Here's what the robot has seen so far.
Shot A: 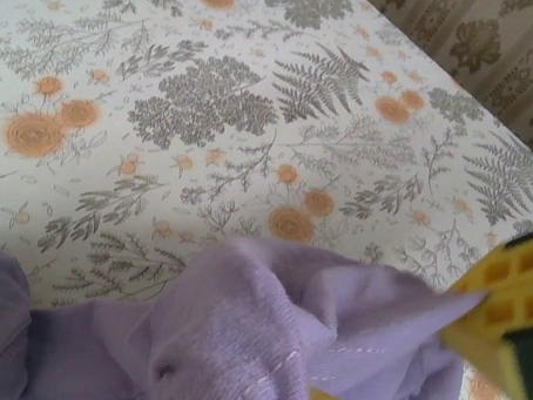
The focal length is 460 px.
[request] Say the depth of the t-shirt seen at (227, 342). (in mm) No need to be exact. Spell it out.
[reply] seventy-three millimetres
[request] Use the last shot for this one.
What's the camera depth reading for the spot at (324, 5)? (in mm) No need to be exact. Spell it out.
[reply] six hundred one millimetres
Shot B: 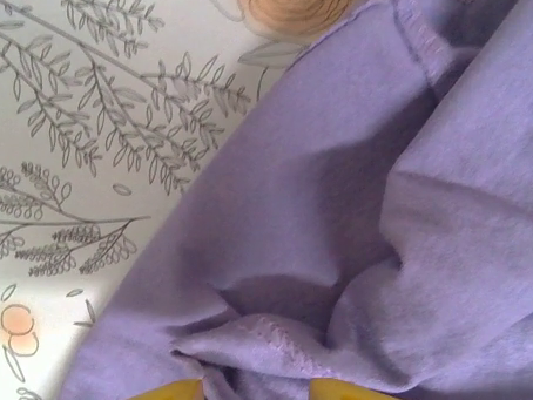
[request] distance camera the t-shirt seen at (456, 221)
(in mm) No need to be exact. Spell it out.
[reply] one hundred fifteen millimetres
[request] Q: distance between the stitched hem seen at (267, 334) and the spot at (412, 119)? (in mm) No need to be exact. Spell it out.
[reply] seventy-three millimetres
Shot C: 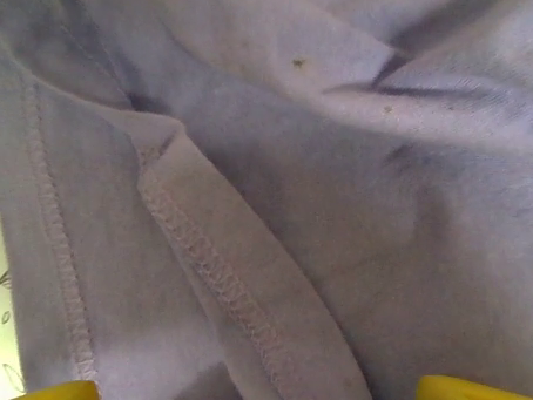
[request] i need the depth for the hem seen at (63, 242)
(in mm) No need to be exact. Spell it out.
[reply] one hundred twenty-three millimetres
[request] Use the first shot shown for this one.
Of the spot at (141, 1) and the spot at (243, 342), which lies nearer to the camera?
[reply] the spot at (243, 342)
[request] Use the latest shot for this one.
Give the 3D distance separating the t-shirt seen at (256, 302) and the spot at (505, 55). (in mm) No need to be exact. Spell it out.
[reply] seventy millimetres
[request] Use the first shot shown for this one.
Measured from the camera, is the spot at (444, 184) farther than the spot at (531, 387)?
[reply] yep
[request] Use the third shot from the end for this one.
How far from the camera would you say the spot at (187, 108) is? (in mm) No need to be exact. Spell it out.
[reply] four hundred twenty-seven millimetres
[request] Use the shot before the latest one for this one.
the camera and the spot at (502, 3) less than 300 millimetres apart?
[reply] yep
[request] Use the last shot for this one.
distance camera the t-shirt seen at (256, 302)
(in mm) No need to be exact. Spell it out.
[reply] one hundred three millimetres
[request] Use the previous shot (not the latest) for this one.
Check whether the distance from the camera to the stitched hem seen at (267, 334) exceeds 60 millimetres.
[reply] yep
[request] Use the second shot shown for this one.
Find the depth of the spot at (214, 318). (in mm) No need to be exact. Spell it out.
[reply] one hundred thirty-four millimetres
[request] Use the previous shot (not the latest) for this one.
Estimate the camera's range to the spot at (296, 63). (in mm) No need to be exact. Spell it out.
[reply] one hundred twenty-five millimetres
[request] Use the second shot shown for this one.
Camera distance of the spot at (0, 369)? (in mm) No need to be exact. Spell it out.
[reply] one hundred forty-one millimetres
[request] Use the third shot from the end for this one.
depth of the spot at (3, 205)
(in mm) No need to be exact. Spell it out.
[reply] three hundred eighteen millimetres
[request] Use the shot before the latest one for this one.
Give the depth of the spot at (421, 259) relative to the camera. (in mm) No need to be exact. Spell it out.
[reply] one hundred seventeen millimetres
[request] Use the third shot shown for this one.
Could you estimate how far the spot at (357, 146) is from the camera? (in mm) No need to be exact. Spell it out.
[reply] one hundred five millimetres
